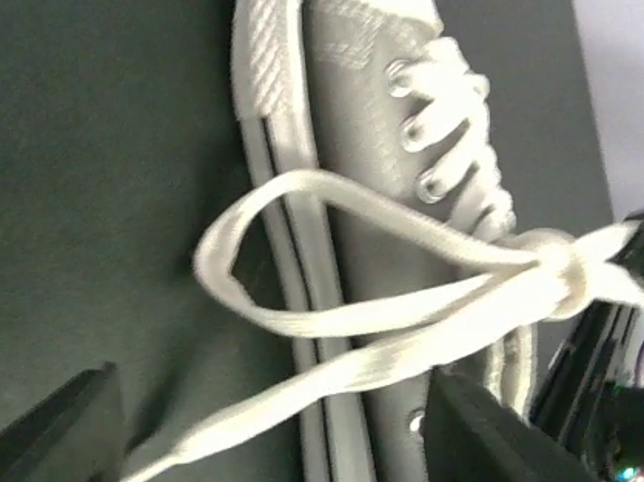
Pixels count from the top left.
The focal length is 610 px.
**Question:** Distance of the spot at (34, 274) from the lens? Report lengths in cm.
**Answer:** 12.2 cm

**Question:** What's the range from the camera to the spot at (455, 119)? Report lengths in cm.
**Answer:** 17.6 cm

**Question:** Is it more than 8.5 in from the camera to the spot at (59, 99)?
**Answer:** No

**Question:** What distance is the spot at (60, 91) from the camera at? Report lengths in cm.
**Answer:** 12.9 cm

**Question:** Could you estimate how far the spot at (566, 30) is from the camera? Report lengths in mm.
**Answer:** 615 mm

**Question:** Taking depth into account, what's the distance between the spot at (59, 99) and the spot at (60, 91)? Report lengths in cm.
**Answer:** 0.2 cm

